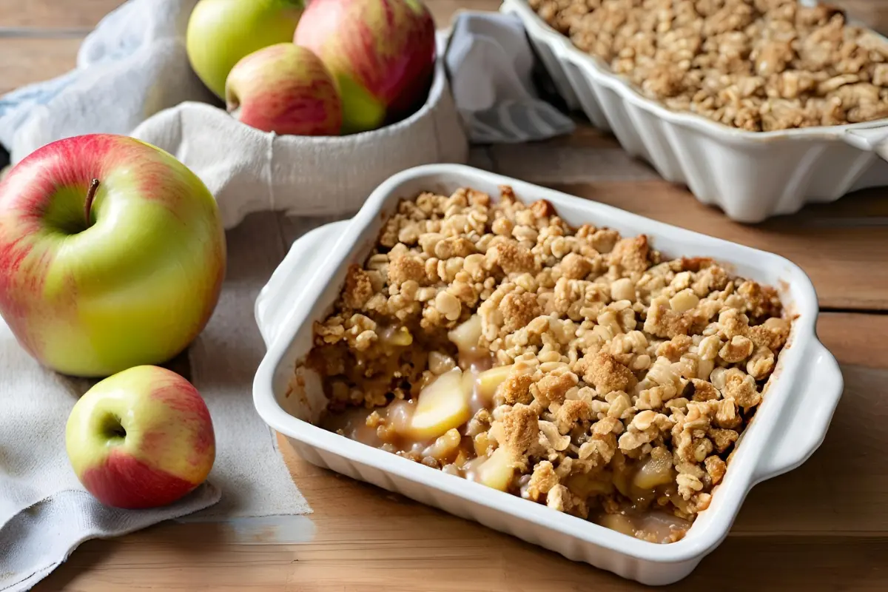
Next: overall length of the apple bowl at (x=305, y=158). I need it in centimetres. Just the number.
18.2
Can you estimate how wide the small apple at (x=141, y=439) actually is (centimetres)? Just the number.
6.7
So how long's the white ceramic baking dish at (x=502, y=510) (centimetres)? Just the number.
25.7
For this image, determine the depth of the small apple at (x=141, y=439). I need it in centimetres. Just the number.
67.7
